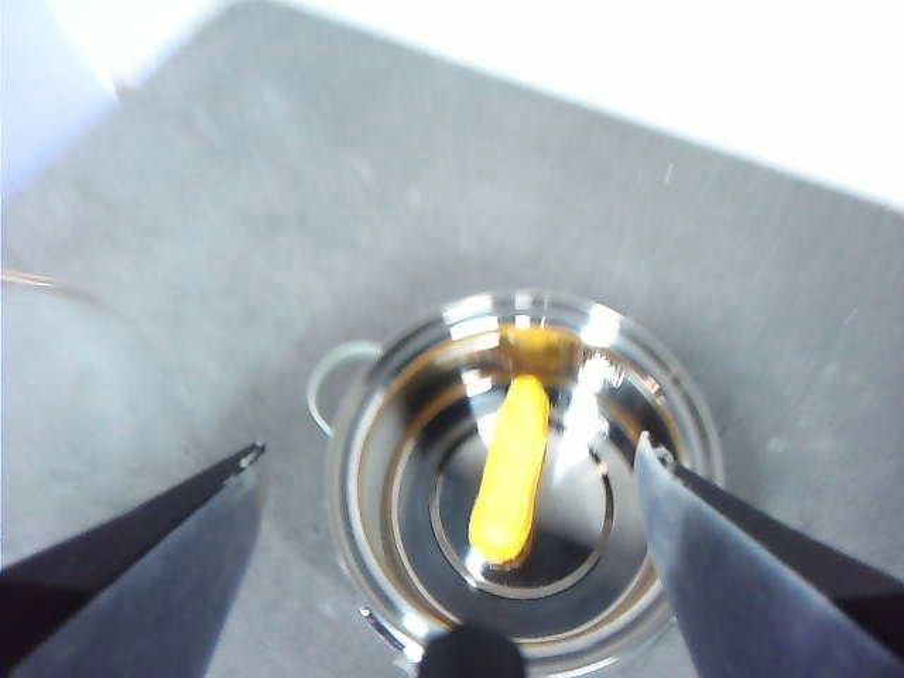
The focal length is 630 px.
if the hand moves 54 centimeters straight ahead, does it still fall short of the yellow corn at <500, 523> No.
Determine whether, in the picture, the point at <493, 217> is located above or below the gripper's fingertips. Above.
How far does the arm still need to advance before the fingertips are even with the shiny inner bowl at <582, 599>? Approx. 23.1 centimeters.
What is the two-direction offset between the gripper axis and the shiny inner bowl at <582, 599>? 8.3 centimeters to the right, then 25.8 centimeters down.
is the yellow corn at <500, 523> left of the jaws No.
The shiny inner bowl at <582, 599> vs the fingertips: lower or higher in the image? Lower.
